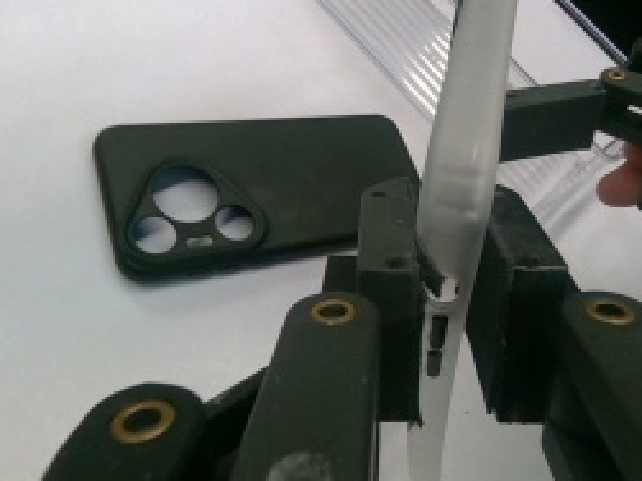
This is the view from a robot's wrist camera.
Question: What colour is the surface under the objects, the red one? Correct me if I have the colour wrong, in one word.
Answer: White

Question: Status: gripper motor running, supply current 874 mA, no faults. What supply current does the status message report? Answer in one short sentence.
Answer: The supply current is 874 mA.

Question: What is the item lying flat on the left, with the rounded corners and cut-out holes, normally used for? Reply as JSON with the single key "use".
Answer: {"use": "protecting a phone"}

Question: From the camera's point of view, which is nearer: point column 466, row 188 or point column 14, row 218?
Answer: point column 466, row 188

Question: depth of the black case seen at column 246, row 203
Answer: 27 cm

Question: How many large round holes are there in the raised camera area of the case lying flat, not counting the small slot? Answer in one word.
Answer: Three

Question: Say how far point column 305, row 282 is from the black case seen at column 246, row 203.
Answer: 5 cm

